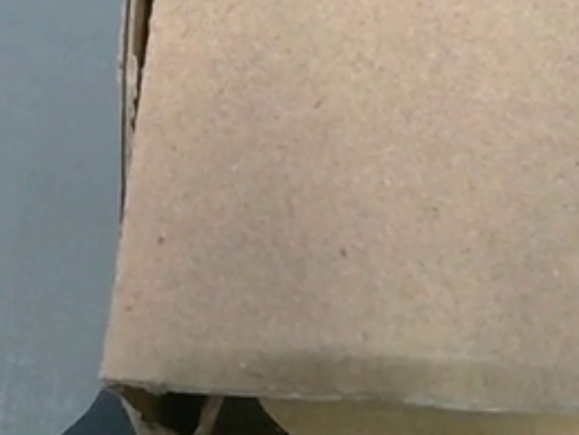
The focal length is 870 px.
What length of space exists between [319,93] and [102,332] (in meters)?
0.103

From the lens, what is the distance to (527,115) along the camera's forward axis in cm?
7.9

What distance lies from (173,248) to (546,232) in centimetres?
3.1

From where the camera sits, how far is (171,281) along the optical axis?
74 mm

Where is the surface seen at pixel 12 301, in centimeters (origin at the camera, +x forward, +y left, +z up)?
(17.1, 5.7, -1.7)

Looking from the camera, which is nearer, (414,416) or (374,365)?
(374,365)

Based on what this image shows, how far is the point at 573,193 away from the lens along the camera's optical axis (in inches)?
3.02

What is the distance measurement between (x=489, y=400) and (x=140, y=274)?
0.099 feet

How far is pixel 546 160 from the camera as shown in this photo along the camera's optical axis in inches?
3.06

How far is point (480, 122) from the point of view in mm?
79

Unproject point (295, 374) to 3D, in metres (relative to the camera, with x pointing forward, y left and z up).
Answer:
(0.071, 0.000, -0.013)

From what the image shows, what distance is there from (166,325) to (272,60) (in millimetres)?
27

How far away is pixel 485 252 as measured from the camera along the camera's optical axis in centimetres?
7.5

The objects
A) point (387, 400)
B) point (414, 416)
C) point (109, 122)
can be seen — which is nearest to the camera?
point (387, 400)

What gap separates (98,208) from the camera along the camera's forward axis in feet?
0.582

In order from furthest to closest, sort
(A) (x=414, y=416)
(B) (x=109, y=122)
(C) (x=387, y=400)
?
(B) (x=109, y=122), (A) (x=414, y=416), (C) (x=387, y=400)

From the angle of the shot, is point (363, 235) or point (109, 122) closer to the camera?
point (363, 235)

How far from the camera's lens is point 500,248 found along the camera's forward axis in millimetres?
75

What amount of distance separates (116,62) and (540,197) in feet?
0.427

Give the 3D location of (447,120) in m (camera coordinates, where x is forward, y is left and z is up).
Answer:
(0.079, -0.014, 0.009)

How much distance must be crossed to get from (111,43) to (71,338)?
0.066 m

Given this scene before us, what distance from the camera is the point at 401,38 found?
8.3 centimetres

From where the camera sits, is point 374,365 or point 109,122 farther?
point 109,122
